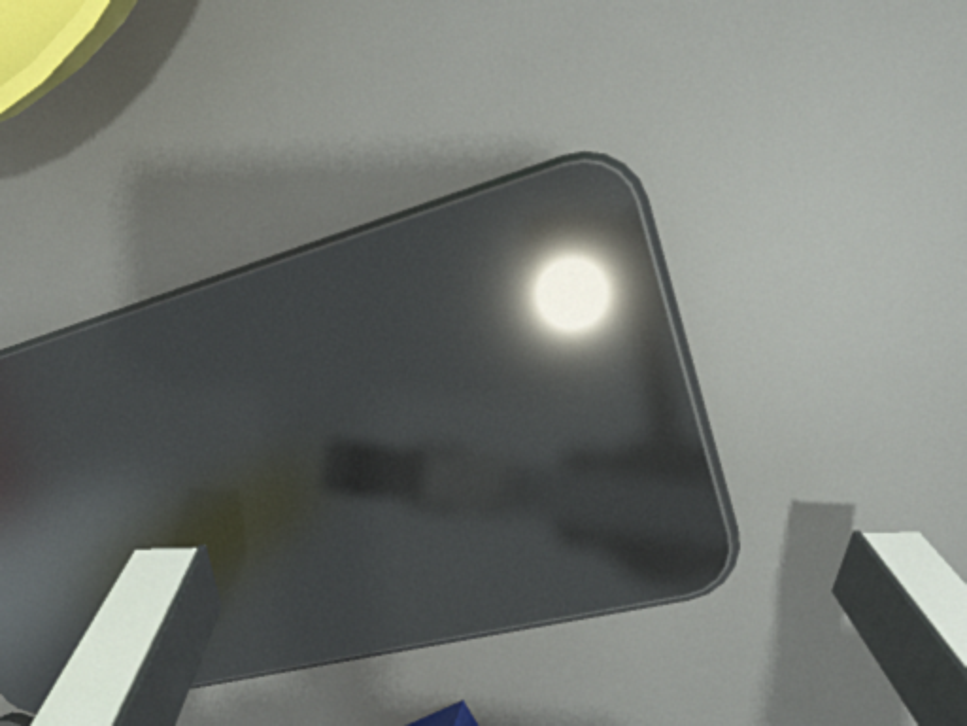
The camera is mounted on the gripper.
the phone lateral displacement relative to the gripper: left: 2.5 centimetres
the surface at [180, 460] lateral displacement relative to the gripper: left: 6.3 centimetres
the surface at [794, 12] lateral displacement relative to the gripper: right: 4.2 centimetres
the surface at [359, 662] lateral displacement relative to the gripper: left: 3.1 centimetres
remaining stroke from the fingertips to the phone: 2.5 centimetres
